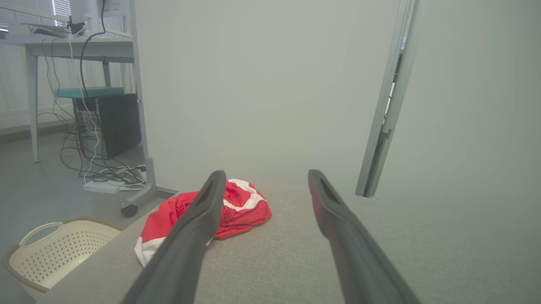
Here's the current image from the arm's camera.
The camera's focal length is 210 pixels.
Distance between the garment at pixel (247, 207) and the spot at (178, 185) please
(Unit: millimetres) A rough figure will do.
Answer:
780 millimeters
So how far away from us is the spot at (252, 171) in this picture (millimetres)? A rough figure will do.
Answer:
884 millimeters
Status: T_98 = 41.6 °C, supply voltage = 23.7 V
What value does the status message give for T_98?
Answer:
41.6 °C
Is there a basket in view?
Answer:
Yes, there is a basket with holes on the left side.
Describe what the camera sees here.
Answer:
Two dark gripper fingers reach over a greyish surface where a crumpled red and white cloth lies, with pale panels behind it. At the left are a light-colored perforated basket and a desk with loose cables hanging and tangled beneath it.
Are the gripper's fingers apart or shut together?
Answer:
The gripper is open, with its two fingers apart.
